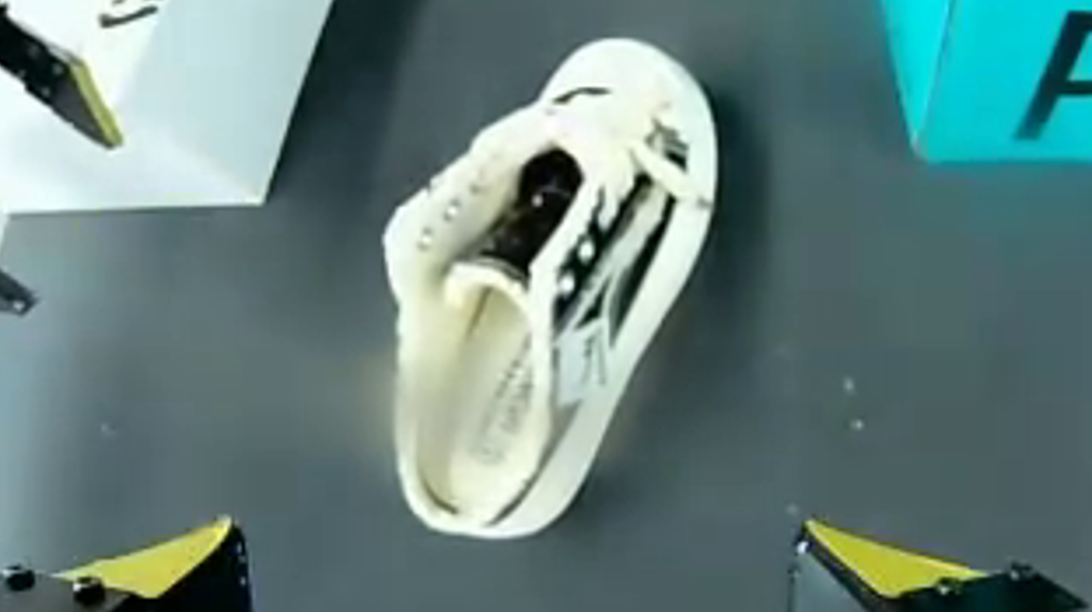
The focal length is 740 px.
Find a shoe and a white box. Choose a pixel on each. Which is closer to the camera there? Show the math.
Shoe: pixel (540, 257), depth ≈ 28.3 cm
White box: pixel (197, 78), depth ≈ 41.6 cm
Comparison: 28.3 < 41.6
Closer to the camera: shoe
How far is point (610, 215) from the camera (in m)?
0.310
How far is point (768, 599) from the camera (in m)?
0.299
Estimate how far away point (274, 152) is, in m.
0.490
